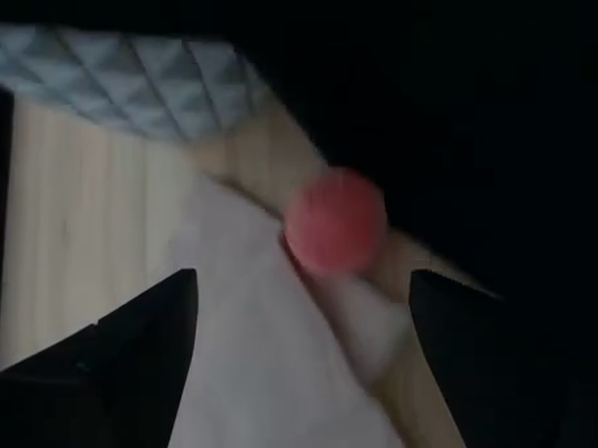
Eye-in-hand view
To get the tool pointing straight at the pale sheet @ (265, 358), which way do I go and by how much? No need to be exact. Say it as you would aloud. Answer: Left one centimetre / down four centimetres.
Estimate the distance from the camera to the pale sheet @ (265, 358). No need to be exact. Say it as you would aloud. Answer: Fifteen centimetres.
